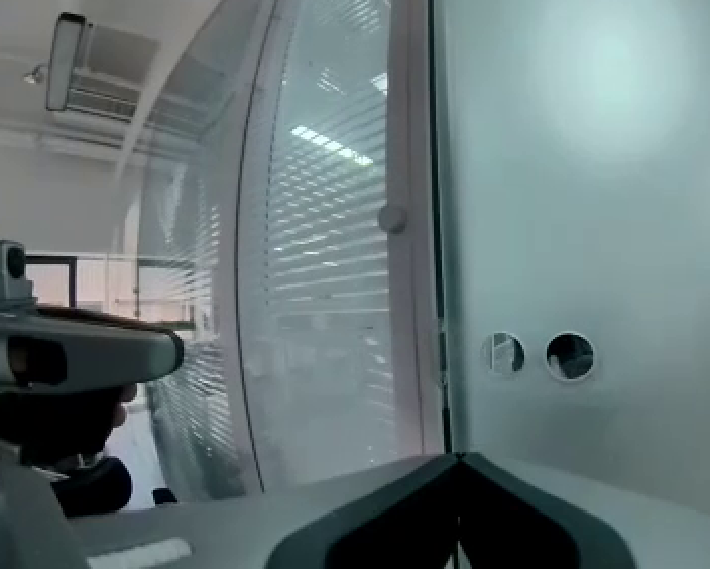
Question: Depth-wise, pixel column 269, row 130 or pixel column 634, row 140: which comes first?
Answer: pixel column 634, row 140

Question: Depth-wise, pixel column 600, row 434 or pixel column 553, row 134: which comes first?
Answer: pixel column 600, row 434

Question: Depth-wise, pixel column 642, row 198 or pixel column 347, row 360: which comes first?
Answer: pixel column 642, row 198

